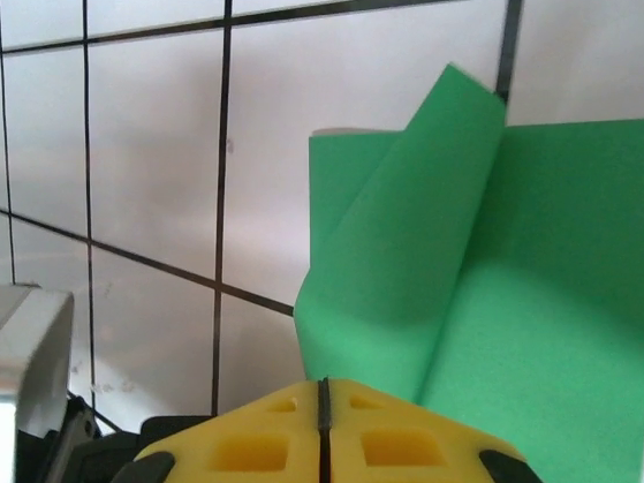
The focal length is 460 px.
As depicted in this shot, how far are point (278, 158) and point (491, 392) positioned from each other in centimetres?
9.9

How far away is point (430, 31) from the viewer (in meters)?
0.122

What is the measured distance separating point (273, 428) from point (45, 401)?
0.082 m

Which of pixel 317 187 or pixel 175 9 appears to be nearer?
pixel 317 187

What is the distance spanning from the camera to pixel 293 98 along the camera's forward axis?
151 millimetres

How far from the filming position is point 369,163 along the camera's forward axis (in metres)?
0.137

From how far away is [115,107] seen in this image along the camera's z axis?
0.688ft

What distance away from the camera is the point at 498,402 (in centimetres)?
12.4

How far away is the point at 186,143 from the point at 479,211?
121 mm

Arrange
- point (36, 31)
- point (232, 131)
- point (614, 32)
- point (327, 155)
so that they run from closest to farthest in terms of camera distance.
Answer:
point (614, 32) → point (327, 155) → point (232, 131) → point (36, 31)

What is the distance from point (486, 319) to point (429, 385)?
0.028 meters

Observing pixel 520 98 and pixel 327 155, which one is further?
pixel 327 155

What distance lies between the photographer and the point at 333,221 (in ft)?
0.484

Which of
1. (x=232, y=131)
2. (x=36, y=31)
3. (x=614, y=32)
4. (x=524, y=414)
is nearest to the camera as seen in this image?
(x=614, y=32)

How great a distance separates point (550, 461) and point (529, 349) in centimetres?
3.0

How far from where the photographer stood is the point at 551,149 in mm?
109

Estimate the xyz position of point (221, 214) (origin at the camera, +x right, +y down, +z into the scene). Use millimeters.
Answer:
(-39, -10, 178)

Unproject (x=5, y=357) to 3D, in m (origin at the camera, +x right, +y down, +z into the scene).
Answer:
(-0.065, 0.024, 0.092)

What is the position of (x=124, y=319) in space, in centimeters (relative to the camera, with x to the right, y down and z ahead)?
(-9.9, 3.9, 22.8)

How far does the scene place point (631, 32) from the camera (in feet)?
0.320

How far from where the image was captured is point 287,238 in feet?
0.524

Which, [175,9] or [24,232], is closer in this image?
[175,9]

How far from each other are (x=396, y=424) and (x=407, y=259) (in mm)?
67
